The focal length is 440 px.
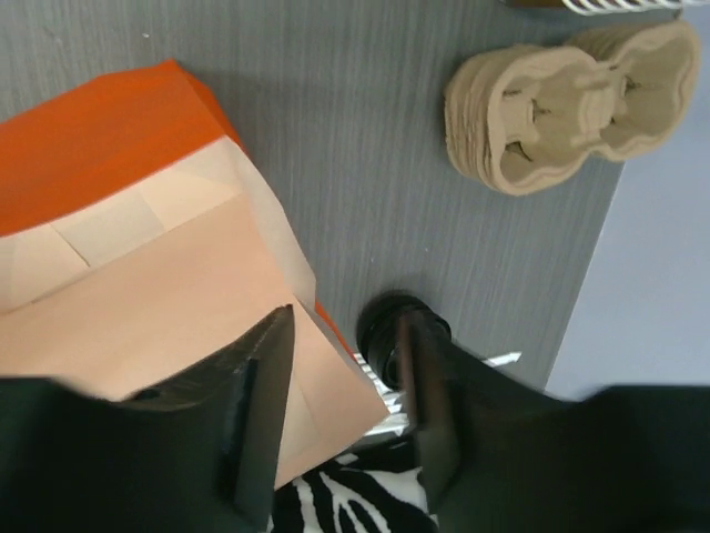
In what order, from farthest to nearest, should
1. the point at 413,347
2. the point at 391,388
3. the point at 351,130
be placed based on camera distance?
1. the point at 391,388
2. the point at 351,130
3. the point at 413,347

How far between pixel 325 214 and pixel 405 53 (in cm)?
15.6

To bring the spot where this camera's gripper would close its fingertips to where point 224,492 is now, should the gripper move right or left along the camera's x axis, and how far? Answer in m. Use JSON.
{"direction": "left", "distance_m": 0.020}

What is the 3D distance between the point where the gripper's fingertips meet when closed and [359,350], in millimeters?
326

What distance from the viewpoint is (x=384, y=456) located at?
0.546 meters

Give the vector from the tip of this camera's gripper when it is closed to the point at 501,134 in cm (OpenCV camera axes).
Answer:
(11.2, -11.7, 17.6)

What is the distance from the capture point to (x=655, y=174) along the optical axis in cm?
50.3

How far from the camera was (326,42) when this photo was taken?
1.129ft

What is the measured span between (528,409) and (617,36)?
393 millimetres

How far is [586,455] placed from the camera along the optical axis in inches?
1.60

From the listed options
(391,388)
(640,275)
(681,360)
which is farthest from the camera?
(640,275)

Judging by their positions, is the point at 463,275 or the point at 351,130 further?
the point at 463,275

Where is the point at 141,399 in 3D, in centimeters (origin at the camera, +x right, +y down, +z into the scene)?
(-3.5, 2.2, 7.1)

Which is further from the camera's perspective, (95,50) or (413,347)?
(95,50)

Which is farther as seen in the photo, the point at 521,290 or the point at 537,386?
the point at 537,386

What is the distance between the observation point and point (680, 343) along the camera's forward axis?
487 millimetres

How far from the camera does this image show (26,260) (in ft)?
1.049

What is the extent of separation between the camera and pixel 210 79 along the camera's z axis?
0.323 meters

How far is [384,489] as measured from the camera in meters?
0.495

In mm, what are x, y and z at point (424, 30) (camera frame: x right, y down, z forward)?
(58, -202, 370)

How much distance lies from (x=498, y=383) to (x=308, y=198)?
1.078ft

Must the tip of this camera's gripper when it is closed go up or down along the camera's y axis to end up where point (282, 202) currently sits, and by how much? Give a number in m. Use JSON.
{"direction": "up", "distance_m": 0.074}

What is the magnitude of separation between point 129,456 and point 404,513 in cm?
50.2

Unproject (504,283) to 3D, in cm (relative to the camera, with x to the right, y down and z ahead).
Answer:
(18.2, 2.2, 53.6)

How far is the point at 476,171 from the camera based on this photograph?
0.353 m

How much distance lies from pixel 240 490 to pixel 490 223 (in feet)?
1.476

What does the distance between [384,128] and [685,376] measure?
43.5 cm
